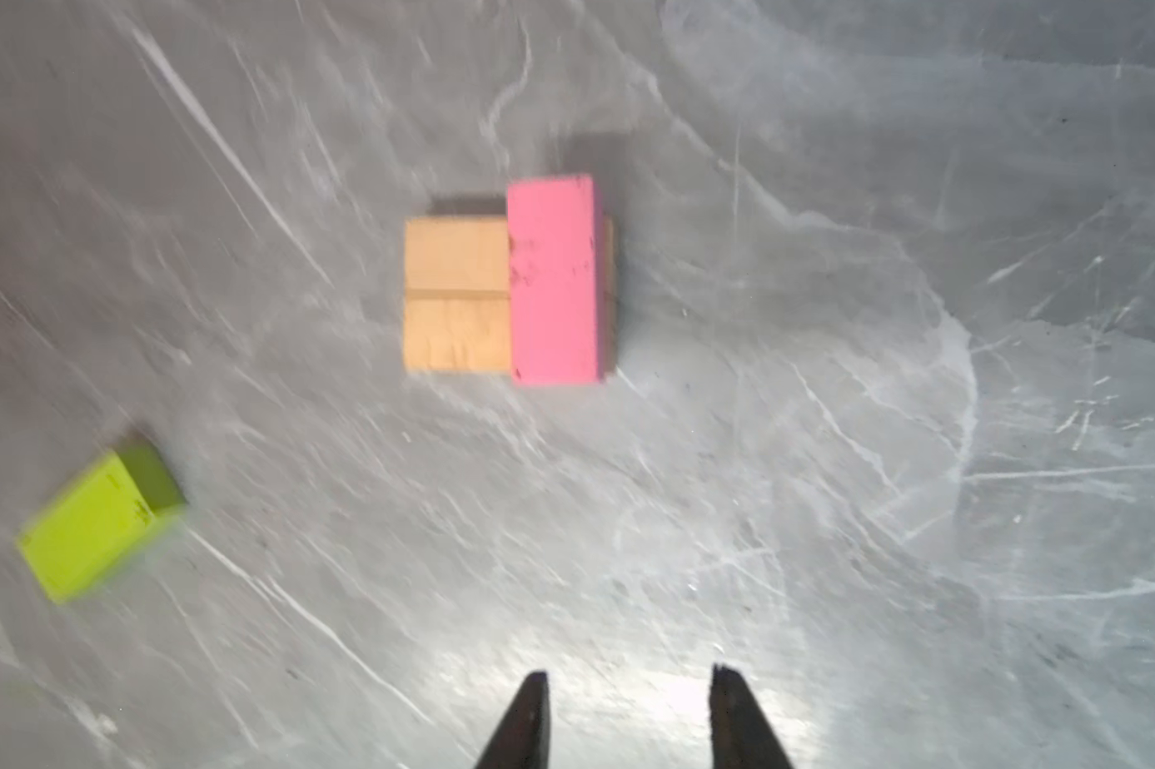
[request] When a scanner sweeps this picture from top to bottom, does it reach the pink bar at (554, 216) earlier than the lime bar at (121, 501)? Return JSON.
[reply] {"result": "yes"}
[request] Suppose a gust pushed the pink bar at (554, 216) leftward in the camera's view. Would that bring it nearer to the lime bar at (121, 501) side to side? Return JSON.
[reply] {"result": "yes"}
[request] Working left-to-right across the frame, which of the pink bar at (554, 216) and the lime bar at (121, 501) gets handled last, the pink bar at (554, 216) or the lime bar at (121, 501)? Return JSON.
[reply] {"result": "the pink bar"}
